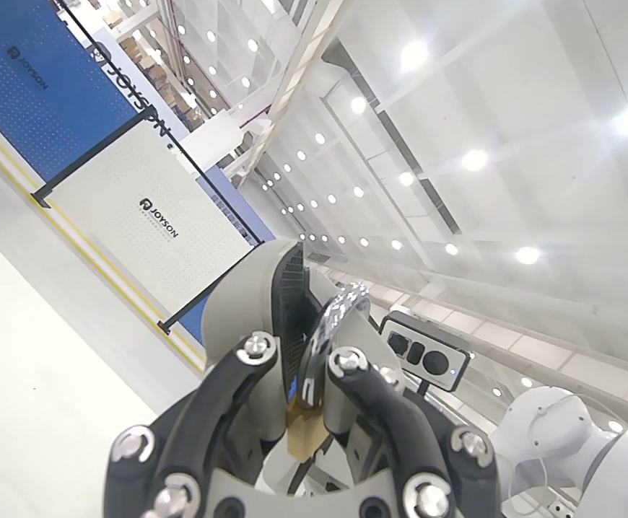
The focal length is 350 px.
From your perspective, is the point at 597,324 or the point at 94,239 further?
the point at 597,324

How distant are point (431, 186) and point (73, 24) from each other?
210.10 inches

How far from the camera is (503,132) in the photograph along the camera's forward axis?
4.44 metres

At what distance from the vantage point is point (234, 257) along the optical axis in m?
2.95

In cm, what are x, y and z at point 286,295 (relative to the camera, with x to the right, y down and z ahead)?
(-0.9, 1.2, 11.1)

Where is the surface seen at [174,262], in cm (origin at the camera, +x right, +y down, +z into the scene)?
(-114.7, 2.6, 281.2)

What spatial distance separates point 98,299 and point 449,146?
16.328ft

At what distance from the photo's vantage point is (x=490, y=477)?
0.219 feet

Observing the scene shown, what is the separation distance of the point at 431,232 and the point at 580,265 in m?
2.53

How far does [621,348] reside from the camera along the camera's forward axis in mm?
5174

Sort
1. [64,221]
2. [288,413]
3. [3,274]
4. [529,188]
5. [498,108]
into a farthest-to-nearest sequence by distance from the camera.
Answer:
[529,188] > [498,108] > [64,221] > [3,274] > [288,413]

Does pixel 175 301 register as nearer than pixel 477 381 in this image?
Yes

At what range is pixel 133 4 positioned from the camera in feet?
24.25

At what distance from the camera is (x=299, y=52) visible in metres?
5.52

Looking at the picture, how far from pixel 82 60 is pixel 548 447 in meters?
3.36

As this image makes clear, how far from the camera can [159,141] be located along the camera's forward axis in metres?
2.71

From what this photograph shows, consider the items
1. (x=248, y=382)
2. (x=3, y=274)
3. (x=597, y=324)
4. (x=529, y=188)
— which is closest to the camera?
(x=248, y=382)

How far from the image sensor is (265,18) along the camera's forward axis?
5874 millimetres

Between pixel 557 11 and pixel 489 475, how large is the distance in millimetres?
4579

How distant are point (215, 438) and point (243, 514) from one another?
18mm

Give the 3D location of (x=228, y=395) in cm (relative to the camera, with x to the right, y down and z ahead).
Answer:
(-2.0, 3.3, 8.0)

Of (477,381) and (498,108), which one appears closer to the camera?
(498,108)

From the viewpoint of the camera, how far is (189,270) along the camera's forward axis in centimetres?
284.8
